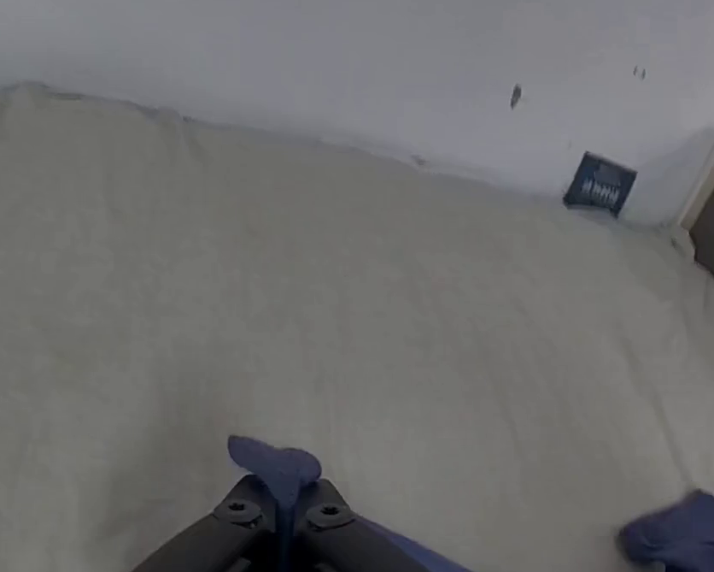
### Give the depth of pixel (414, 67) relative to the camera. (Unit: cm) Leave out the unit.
87.2

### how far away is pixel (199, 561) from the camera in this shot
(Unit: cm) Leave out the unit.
7.2

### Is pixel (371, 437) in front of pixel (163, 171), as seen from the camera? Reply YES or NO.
YES

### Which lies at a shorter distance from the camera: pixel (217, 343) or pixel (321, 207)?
pixel (217, 343)

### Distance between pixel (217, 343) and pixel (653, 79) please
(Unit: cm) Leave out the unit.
107.7

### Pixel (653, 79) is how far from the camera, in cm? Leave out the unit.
91.7

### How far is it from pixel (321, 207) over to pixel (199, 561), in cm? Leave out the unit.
61.3

